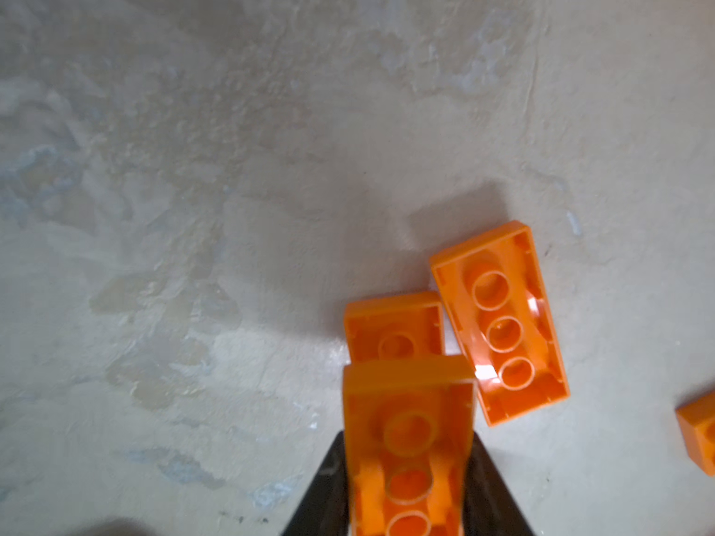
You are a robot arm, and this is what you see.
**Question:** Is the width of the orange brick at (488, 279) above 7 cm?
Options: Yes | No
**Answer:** No

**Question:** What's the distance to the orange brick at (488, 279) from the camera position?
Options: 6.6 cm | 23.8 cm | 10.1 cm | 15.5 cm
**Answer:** 10.1 cm

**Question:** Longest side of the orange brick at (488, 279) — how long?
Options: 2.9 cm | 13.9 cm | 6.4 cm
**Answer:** 6.4 cm

